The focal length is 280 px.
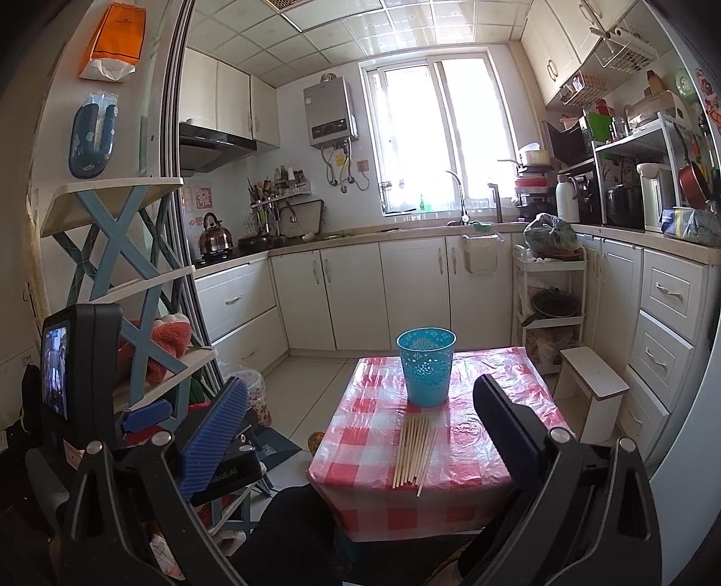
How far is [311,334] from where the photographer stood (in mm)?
1836

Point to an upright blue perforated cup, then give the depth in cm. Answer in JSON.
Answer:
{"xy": [426, 365], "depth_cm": 56.3}

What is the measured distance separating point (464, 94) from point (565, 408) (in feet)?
7.344

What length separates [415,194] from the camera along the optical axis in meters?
1.957

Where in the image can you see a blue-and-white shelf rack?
(126, 271)

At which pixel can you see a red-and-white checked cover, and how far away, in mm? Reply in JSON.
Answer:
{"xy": [473, 451], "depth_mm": 434}

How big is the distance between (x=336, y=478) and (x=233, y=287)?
128.0 cm

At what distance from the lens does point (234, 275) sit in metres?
1.438

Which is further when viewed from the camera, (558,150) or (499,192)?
(499,192)

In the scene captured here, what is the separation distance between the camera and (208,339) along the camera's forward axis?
677 millimetres

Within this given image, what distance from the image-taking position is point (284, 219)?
2105 mm

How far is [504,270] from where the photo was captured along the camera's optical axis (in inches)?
53.24

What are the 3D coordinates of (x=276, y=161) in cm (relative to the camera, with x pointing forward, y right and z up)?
(208.0, -72.9, 120.6)

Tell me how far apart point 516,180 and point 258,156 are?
2084 millimetres

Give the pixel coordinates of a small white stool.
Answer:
(593,383)

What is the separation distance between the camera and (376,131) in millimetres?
1878

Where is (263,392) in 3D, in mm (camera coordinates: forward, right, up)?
(1169, -448, -417)

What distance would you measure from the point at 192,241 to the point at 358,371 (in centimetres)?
162.0

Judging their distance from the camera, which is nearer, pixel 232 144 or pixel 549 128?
pixel 549 128

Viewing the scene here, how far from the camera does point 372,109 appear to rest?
1831 millimetres

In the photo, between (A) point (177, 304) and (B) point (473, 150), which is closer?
(A) point (177, 304)
